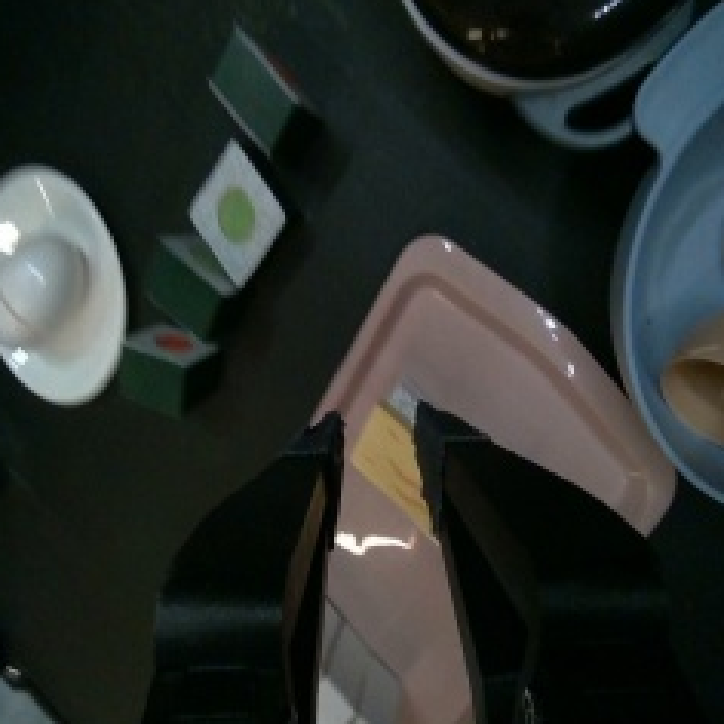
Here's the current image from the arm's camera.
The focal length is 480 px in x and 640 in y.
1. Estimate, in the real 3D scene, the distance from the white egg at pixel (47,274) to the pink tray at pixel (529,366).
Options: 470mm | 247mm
247mm
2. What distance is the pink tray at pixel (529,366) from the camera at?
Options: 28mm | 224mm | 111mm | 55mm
224mm
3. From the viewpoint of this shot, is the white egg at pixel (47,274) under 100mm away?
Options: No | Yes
No
